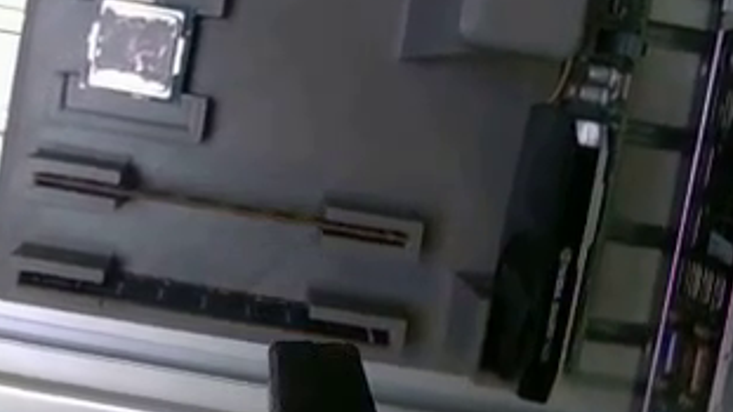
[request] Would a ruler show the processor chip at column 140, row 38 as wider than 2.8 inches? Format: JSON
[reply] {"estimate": false}
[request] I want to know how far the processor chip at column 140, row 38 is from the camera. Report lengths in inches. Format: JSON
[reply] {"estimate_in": 13.4}
